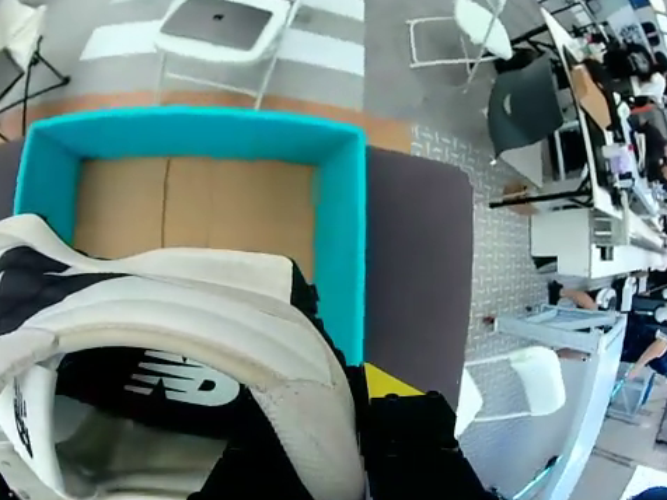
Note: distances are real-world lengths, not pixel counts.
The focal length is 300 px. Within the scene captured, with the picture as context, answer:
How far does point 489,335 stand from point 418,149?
3.993 feet

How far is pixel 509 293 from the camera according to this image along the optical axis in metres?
1.703

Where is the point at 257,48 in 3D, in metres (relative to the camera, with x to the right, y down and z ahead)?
(-0.229, -0.593, 0.700)

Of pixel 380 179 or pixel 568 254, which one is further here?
pixel 568 254

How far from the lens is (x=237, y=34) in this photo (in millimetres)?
675

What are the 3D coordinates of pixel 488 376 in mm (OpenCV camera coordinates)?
(1032, 842, 1651)

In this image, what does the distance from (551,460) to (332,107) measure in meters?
4.606

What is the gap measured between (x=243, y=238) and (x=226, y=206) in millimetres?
48

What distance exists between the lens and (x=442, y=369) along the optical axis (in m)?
0.510

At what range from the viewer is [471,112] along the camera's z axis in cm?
160.0

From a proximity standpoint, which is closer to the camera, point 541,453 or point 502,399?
point 502,399

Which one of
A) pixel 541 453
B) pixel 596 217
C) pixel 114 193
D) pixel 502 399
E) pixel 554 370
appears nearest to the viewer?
pixel 114 193

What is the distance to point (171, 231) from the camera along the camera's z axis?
34.2cm

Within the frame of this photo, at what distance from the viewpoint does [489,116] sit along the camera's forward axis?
3.357 feet

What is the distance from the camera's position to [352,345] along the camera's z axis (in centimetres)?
29.6

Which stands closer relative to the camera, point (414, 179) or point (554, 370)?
point (414, 179)

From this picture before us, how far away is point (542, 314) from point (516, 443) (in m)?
1.474

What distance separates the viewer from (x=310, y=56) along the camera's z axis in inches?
47.90

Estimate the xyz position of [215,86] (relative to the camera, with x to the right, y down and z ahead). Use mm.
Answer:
(-503, -692, 1036)

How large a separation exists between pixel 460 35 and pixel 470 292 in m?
2.101

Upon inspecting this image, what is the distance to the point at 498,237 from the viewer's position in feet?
5.424

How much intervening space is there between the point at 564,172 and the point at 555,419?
2.638 meters

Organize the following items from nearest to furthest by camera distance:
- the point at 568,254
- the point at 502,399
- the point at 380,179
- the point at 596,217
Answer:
the point at 380,179, the point at 596,217, the point at 568,254, the point at 502,399
